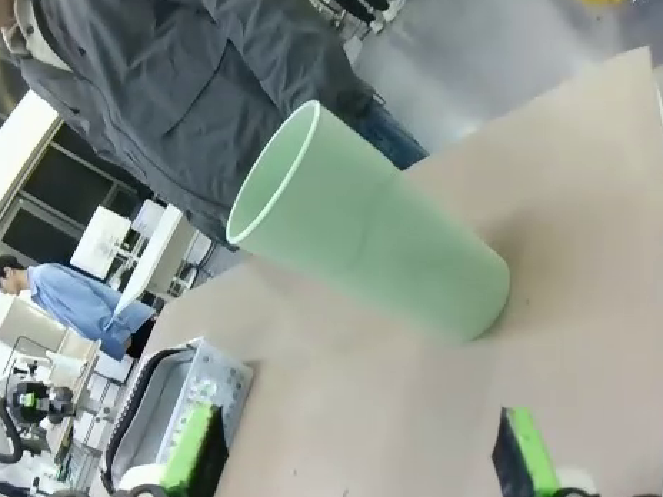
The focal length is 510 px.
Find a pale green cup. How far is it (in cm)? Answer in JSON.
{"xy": [325, 207], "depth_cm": 24.3}
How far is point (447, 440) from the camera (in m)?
0.29
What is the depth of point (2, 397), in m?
0.89
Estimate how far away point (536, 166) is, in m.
0.34
